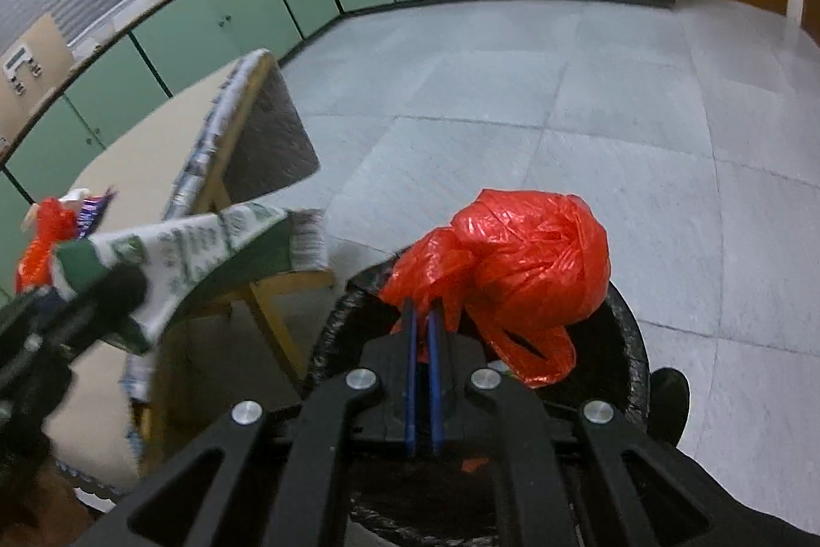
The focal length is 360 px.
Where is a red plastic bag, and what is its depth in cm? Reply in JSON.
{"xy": [520, 258], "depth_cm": 9.9}
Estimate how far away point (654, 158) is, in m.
0.75
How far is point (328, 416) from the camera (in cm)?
6.3
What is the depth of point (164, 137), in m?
0.37
